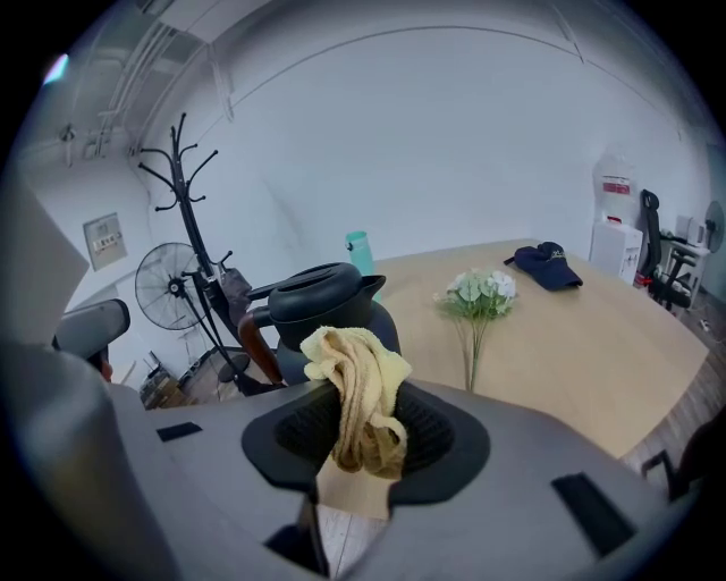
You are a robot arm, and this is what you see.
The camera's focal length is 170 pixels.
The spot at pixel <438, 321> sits thirty-nine centimetres from the camera.
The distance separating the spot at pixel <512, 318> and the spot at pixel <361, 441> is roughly forty-one centimetres.
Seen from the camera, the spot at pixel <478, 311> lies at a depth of thirty-four centimetres.
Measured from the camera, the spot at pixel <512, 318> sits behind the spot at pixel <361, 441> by twenty-four centimetres.
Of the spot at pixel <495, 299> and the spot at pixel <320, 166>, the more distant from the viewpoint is the spot at pixel <320, 166>.
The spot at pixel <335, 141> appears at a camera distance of seventy-nine centimetres.
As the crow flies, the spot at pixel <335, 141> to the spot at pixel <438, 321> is one hundred seven centimetres.
